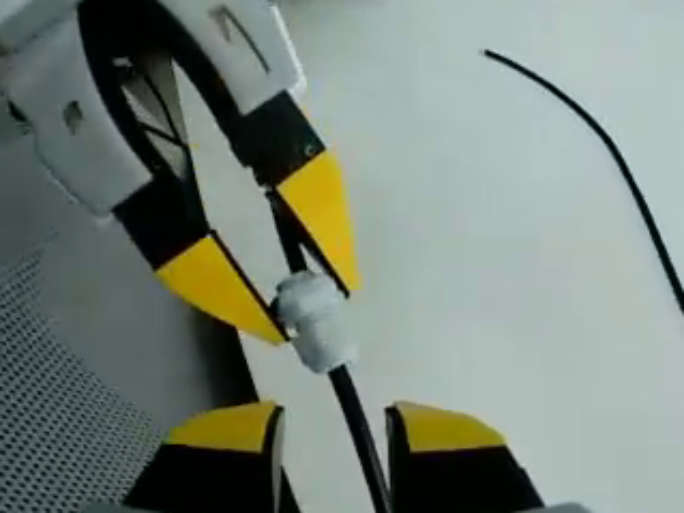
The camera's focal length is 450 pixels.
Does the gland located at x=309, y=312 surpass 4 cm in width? No
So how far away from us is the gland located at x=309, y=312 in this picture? 0.136 m
